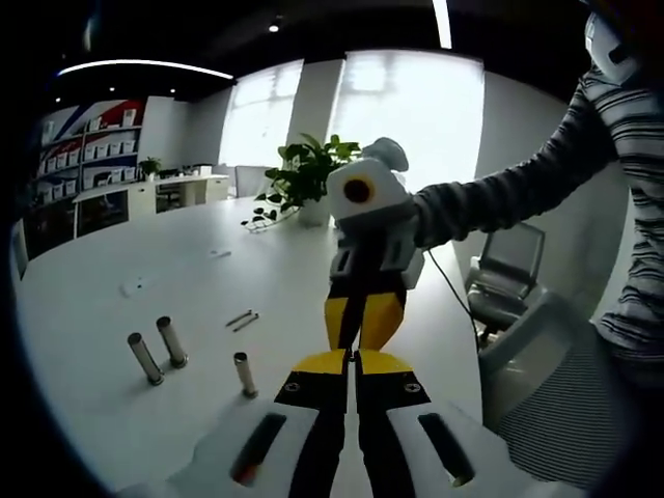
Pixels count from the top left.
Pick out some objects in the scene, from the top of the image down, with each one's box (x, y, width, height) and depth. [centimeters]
- green potted plant: [242, 134, 119, 94]; 75.8 cm
- gray mesh office chair: [230, 166, 42, 32]; 154.8 cm
- gray mesh office chair: [466, 223, 79, 116]; 123.6 cm
- metal cylinder: [157, 316, 31, 52]; 18.3 cm
- metal cylinder: [233, 352, 25, 46]; 18.1 cm

